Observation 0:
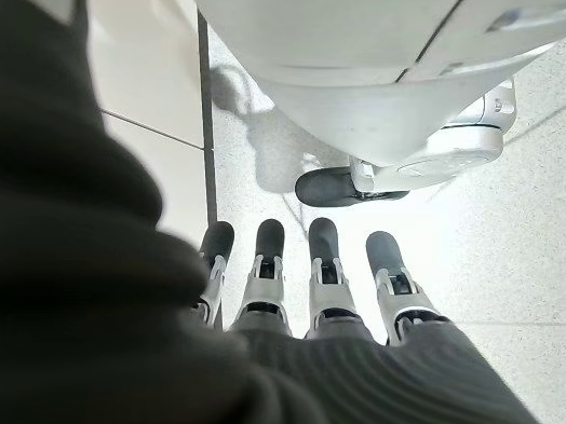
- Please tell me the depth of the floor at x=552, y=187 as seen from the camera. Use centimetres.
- about 51.7 cm
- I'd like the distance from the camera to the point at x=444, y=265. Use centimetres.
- about 55.2 cm
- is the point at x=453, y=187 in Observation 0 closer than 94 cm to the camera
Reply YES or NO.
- YES
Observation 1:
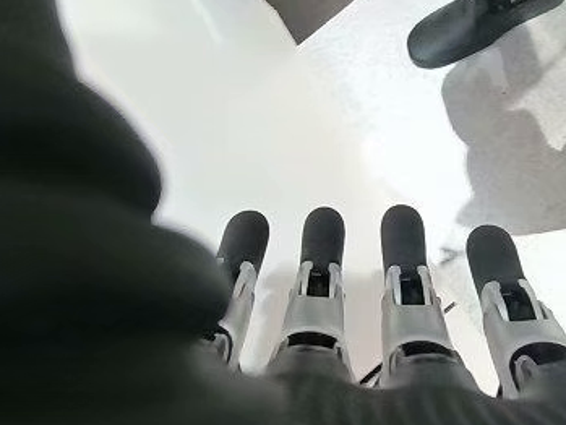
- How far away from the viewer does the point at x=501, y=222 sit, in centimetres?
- about 51.6 cm
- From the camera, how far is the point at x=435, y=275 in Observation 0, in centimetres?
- about 55.5 cm
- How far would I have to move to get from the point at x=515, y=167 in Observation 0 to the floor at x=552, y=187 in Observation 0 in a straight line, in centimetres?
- about 6.1 cm
